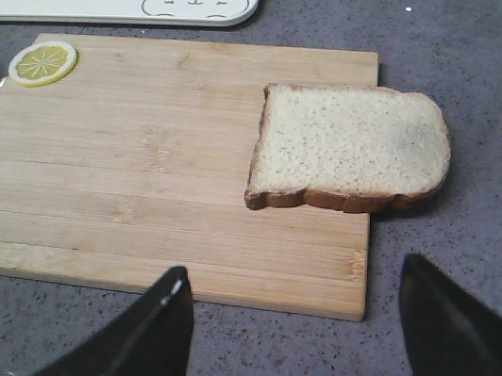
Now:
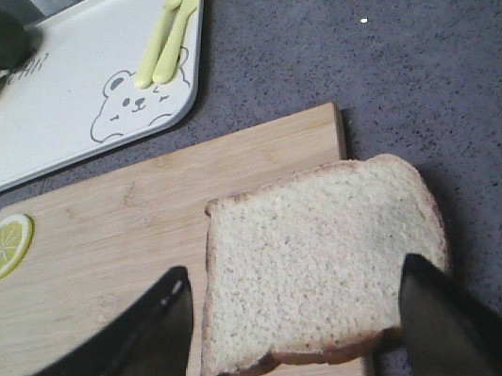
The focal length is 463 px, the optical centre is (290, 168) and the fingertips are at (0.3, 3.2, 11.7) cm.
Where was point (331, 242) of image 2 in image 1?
[367, 136]
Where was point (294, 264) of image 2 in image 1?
[335, 141]
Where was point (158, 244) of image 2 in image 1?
[207, 104]
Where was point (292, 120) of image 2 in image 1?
[341, 54]
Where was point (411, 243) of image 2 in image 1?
[426, 151]
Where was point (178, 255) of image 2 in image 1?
[225, 116]
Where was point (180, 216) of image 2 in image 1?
[231, 90]
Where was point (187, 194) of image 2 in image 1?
[240, 77]
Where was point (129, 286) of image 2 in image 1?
[176, 126]
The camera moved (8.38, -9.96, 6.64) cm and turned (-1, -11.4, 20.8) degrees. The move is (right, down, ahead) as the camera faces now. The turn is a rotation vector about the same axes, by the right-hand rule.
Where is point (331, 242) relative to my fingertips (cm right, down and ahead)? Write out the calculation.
Same point in image 1: (367, 136)
Lens distortion: small
With the camera's turn undone = (367, 136) rotated by (1, 11.4, -20.8) degrees = (445, 82)
Disparity in y = 82 - 242 = -160 px
Pixels from centre = 82 - 168 = -86 px
Depth = (focal length · move down - pixels from centre · move ahead) / disparity = (463 · (-9.96) - (-86) · 6.64) / (-160) = (-4611.48 - (-571.04)) / (-160) = -4040.44 / (-160) = 25.3 cm
Right of the camera = (x - centre x) · depth / focal length = (331 - 290) · 25.3 / 463 = 2.2 cm
Down from the camera = (y - centre y) · depth / focal length = (242 - 168) · 25.3 / 463 = 4.0 cm
Offset = (right, down, depth) - fingertips = (2.2, 4.0, 25.3) - (0.3, 3.2, 11.7) = (1.9, 0.8, 13.6) cm
Is that point where the fingertips would close? no
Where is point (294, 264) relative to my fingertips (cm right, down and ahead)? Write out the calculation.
Same point in image 1: (335, 141)
Lens distortion: small
With the camera's turn undone = (335, 141) rotated by (1, 11.4, -20.8) degrees = (414, 100)
Disparity in y = 100 - 264 = -164 px
Pixels from centre = 100 - 168 = -68 px
Depth = (focal length · move down - pixels from centre · move ahead) / disparity = (463 · (-9.96) - (-68) · 6.64) / (-164) = (-4611.48 - (-451.52)) / (-164) = -4159.96 / (-164) = 25.4 cm
Right of the camera = (x - centre x) · depth / focal length = (294 - 290) · 25.4 / 463 = 0.2 cm
Down from the camera = (y - centre y) · depth / focal length = (264 - 168) · 25.4 / 463 = 5.3 cm
Offset = (right, down, depth) - fingertips = (0.2, 5.3, 25.4) - (0.3, 3.2, 11.7) = (-0.1, 2.1, 13.7) cm
Is that point where the fingertips would close? no
